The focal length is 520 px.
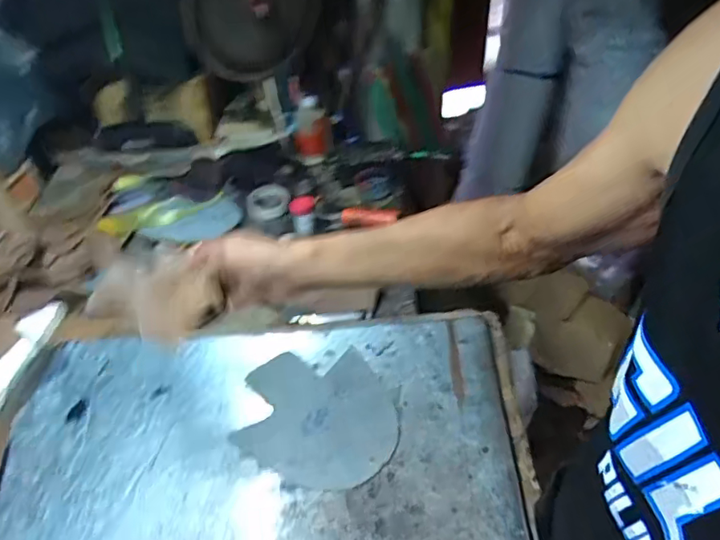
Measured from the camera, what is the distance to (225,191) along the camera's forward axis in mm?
1132

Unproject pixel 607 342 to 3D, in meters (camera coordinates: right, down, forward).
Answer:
(0.793, 0.232, 1.687)

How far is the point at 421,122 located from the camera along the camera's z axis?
1543 mm

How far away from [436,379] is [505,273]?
213mm

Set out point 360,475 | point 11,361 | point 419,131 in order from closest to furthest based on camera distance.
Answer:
point 360,475, point 11,361, point 419,131

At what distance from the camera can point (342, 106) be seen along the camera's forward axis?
1.278 m

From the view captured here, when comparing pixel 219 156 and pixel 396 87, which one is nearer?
pixel 219 156

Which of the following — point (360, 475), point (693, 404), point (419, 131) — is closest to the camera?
point (693, 404)

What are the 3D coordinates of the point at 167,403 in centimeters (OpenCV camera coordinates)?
(-25.2, 17.5, 68.4)

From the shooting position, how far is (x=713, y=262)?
0.243 m

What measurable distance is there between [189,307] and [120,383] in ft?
0.643

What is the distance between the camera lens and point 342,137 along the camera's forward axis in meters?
1.337

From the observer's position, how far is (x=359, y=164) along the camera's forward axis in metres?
1.145

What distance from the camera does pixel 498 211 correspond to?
481 millimetres

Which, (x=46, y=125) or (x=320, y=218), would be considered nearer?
(x=320, y=218)

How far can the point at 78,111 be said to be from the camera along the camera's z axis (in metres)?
1.285

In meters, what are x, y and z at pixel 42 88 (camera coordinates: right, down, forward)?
(-0.744, -0.426, 1.224)

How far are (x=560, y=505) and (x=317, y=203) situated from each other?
755 mm

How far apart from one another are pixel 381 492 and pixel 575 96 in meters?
1.843

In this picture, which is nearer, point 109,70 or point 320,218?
point 320,218

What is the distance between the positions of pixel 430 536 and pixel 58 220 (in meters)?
0.966

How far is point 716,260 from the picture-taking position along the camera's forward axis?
24.1cm

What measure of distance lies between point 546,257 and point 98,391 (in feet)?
1.964
